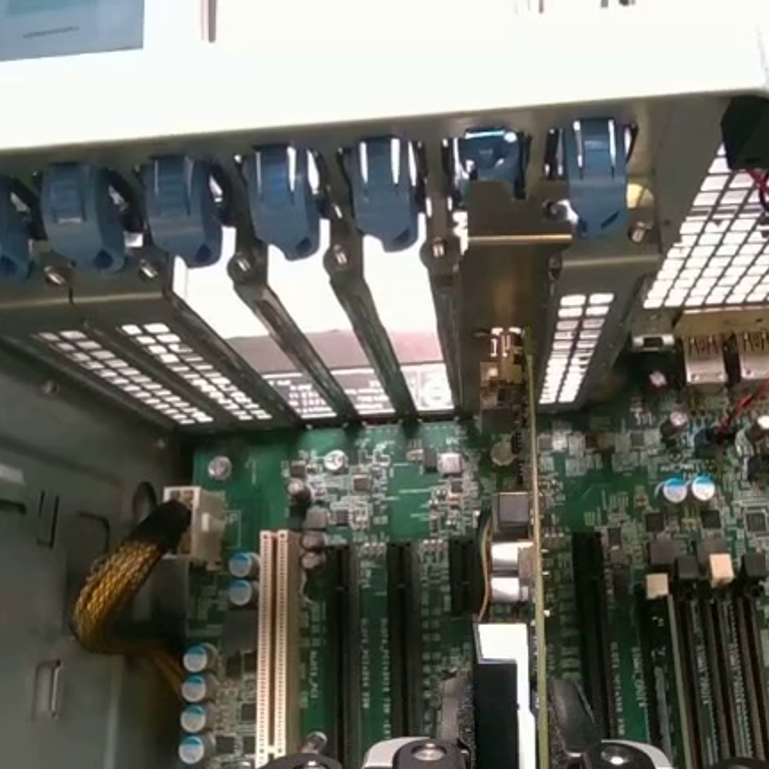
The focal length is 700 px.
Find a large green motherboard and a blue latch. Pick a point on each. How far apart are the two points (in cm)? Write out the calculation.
Large green motherboard: pixel (707, 673), depth ≈ 22.0 cm
Blue latch: pixel (282, 202), depth ≈ 13.2 cm
Gap in the image plane ≈ 16.4 cm
Depth gap = 22.0 - 13.2 = 8.8 cm
Straight-line distance = √(gap in the image plane² + depth gap²) = √(16.4² + 8.8²) = 18.6 cm
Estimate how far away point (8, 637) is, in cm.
16.3
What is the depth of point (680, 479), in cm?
23.6
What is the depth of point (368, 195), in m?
0.132
